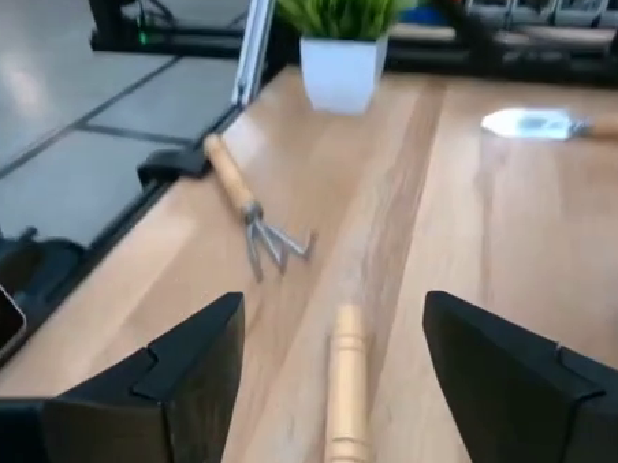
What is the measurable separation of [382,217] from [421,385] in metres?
0.124

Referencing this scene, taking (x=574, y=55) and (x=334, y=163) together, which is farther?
(x=574, y=55)

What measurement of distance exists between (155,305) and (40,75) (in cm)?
311.0

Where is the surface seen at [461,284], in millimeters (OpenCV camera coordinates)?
(86, 30, 255)

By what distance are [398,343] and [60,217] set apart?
169.7 cm

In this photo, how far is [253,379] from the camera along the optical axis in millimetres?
212

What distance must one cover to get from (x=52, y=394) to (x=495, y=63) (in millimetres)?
465

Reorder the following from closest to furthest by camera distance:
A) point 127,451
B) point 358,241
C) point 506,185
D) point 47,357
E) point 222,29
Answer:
point 127,451 < point 47,357 < point 358,241 < point 506,185 < point 222,29

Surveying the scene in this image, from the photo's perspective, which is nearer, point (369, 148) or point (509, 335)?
point (509, 335)

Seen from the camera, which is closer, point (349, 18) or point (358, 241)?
point (358, 241)

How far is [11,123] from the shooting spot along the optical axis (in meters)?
2.226

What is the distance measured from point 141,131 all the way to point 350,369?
2.144 metres

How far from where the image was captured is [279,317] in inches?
9.45

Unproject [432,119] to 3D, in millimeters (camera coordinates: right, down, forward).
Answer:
(110, -100, 405)

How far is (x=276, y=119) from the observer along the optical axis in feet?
1.372

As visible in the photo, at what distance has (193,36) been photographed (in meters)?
0.563

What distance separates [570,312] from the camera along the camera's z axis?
237 millimetres

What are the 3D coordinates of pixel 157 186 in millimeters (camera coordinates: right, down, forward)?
(-118, -35, 343)

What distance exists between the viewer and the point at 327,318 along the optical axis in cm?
23.8

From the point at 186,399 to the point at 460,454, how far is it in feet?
0.518

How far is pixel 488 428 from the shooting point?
0.080 meters

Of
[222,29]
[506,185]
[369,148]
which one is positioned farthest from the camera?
[222,29]

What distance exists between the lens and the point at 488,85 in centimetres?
45.5
